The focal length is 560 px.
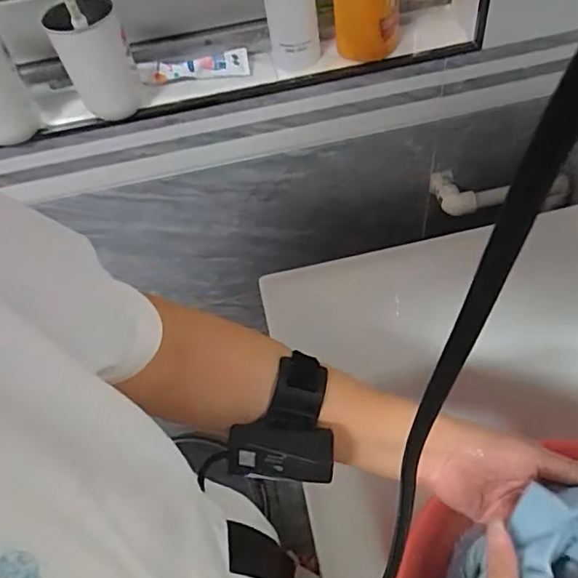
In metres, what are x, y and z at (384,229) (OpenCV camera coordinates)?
(0.166, -0.103, 0.944)

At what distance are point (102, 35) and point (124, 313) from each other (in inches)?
14.70

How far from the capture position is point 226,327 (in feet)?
1.36

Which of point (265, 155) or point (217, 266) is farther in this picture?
point (217, 266)

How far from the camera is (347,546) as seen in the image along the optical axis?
0.54m

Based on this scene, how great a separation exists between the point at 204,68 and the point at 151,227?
25.0 cm

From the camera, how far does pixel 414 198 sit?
35.78 inches

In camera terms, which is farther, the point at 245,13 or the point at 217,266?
the point at 217,266

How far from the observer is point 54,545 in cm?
25.8

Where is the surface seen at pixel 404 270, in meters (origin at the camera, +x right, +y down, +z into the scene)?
(0.150, -0.025, 0.708)

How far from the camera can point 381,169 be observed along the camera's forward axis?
0.87 metres

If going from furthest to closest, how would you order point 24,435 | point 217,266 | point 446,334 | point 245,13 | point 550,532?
point 217,266 → point 245,13 → point 446,334 → point 550,532 → point 24,435

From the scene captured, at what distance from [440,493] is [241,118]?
51.2 centimetres

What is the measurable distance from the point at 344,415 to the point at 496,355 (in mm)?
339

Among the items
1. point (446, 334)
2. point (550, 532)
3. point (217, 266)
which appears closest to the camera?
point (550, 532)

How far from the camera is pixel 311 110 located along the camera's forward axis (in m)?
0.74

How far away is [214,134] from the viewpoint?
0.73m

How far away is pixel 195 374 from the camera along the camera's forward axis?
392 mm

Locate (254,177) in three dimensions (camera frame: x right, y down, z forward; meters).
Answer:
(-0.047, -0.163, 0.819)

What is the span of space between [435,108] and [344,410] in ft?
1.81

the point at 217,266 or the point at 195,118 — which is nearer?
the point at 195,118

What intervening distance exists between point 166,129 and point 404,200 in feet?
1.31

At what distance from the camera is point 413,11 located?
0.79 metres
